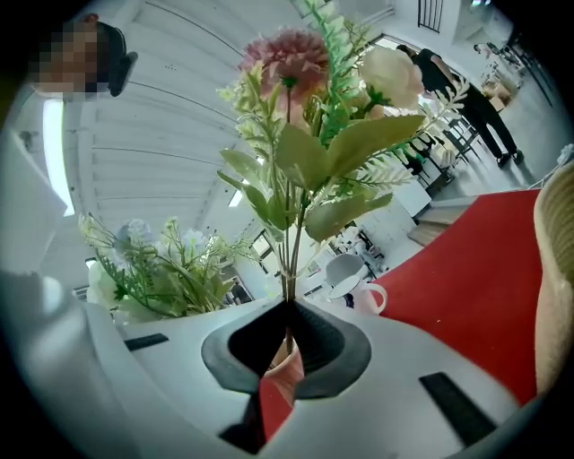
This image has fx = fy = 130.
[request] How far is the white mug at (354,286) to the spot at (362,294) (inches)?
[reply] The distance is about 0.9 in.
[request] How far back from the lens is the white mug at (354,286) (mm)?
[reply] 225 mm, roughly.
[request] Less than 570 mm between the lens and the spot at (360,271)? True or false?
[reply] false
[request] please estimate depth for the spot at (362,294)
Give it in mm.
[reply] Around 219 mm.
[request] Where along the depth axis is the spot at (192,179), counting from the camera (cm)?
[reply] 182.2 cm, roughly.
